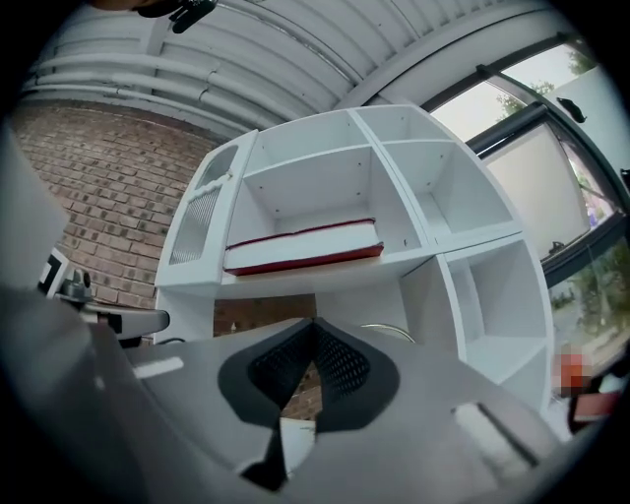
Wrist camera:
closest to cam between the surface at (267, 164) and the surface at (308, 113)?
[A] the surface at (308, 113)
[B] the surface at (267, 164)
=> B
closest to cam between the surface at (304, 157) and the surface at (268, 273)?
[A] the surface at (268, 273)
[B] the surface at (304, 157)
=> A
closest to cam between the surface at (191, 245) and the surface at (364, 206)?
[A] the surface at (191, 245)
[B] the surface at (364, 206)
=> A
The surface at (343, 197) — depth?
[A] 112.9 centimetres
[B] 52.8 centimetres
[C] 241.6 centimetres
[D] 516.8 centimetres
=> B
